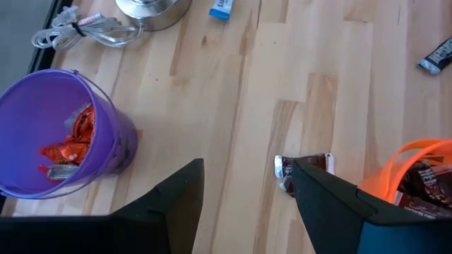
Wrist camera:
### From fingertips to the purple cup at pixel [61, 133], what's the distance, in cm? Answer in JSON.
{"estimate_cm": 34.3}

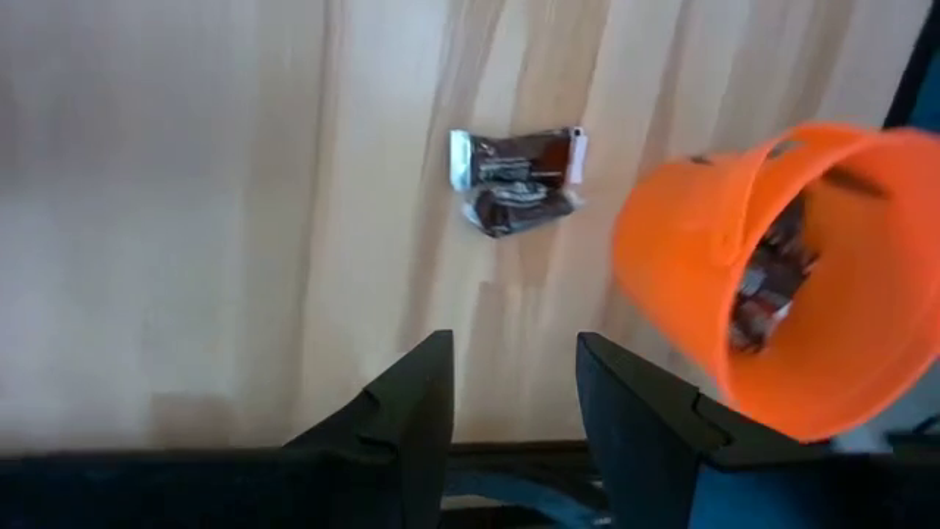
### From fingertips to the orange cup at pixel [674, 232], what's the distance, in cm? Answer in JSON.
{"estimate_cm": 15.9}

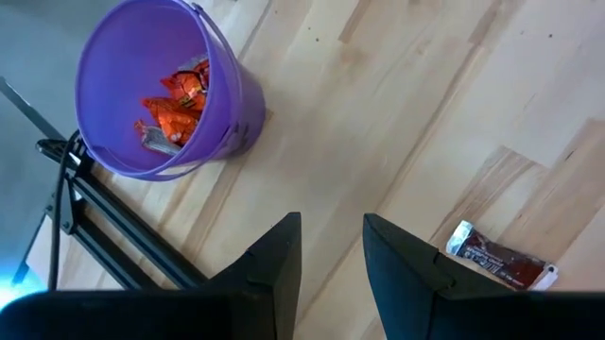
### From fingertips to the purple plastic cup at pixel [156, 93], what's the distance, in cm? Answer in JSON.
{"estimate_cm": 28.6}

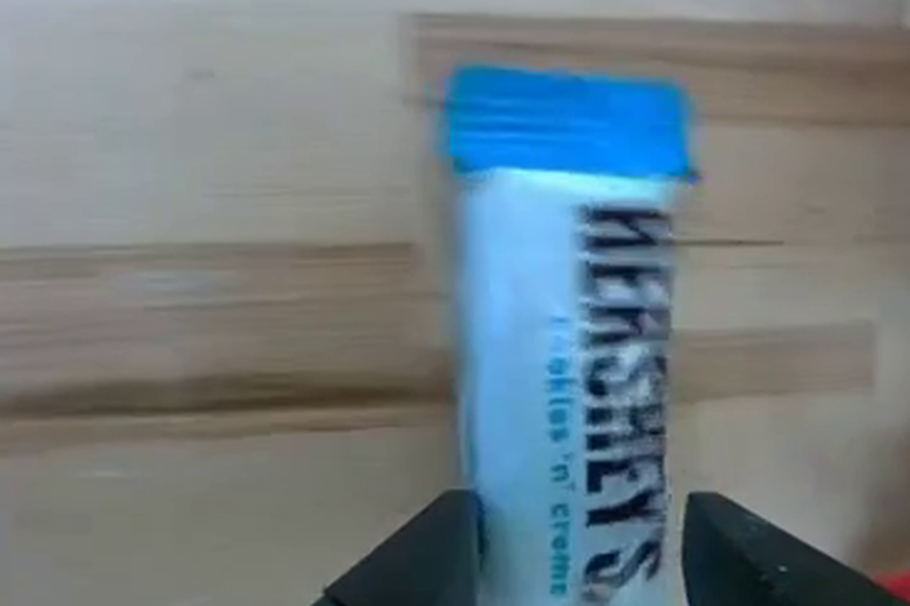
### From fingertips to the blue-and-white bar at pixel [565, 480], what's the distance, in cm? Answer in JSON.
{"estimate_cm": 1.0}

